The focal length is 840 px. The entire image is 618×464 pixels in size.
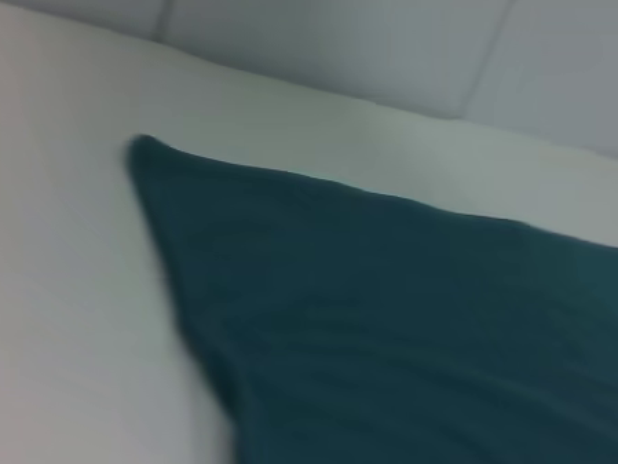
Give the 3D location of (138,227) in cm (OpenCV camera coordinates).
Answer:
(-10.7, -0.3, 52.2)

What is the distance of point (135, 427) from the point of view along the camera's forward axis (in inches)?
13.93

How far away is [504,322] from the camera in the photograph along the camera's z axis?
58.0 centimetres

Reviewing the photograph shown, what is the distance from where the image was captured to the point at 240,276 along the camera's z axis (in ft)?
1.66

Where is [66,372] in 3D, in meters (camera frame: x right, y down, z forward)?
(-0.108, 0.063, 0.371)

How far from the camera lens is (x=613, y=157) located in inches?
47.94

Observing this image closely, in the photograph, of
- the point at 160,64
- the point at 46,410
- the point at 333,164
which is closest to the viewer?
the point at 46,410

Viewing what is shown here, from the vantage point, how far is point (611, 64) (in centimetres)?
113.9

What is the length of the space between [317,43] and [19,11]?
0.33m

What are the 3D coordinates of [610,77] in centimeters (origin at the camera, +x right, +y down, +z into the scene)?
(40.0, -20.5, 114.9)

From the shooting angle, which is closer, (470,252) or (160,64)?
(470,252)

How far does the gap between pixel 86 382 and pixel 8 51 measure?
0.47 m

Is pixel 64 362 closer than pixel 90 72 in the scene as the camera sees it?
Yes

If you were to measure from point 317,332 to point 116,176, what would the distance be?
198mm

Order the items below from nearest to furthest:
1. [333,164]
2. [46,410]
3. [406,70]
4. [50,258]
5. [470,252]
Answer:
1. [46,410]
2. [50,258]
3. [470,252]
4. [333,164]
5. [406,70]

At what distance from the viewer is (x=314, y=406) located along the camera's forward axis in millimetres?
409

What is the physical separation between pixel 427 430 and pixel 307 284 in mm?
134

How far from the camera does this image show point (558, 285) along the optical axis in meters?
0.68

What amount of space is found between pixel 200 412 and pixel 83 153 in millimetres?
283

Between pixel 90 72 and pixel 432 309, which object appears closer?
pixel 432 309

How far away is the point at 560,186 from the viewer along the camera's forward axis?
0.97 meters

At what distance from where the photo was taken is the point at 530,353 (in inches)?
21.76

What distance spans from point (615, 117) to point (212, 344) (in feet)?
3.04
